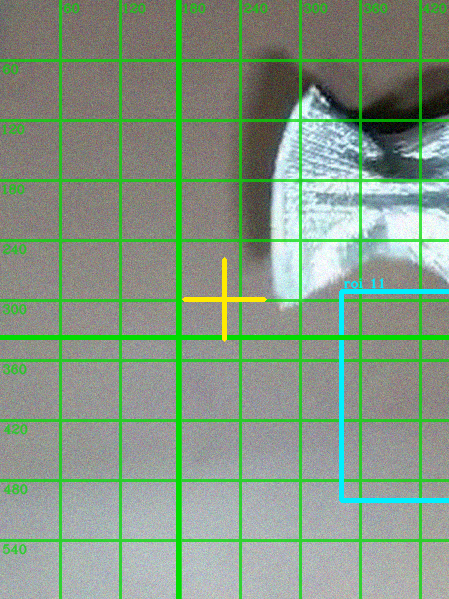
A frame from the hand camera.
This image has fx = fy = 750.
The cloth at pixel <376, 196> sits two hundred ninety millimetres from the camera.
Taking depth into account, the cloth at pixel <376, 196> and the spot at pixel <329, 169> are twenty-three millimetres apart.
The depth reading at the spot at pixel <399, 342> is three hundred forty-four millimetres.
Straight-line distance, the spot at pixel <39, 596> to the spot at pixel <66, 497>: thirty-eight millimetres.
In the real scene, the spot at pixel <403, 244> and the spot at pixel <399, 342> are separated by fifty-nine millimetres, point to point.
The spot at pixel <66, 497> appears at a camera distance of two hundred ninety-eight millimetres.
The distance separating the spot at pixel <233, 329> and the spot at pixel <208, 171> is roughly sixty-five millimetres.
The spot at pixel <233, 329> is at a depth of three hundred seven millimetres.
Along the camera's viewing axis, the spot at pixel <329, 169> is two hundred eighty-three millimetres out.
